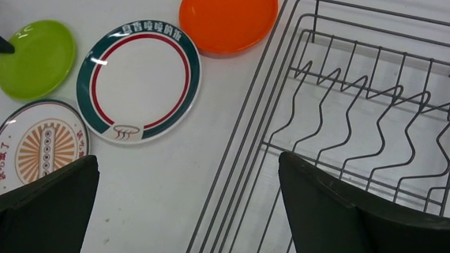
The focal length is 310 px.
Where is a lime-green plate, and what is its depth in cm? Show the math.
Position in the image: (31, 72)
Endpoints: (14, 97), (59, 23)
Apparent size = sqrt((59 - 14)^2 + (97 - 23)^2) = 87 px
Physical size ≈ 14.9 cm
Distance from the camera = focal length * physical size / apparent size = 310 * 14.9 / 87 = 53.1 cm
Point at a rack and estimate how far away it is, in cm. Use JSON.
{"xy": [349, 93], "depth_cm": 41.1}
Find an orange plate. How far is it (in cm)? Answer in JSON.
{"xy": [230, 7], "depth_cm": 48.4}
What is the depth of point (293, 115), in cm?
41.4
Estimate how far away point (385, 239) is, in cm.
6.3
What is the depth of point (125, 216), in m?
0.427
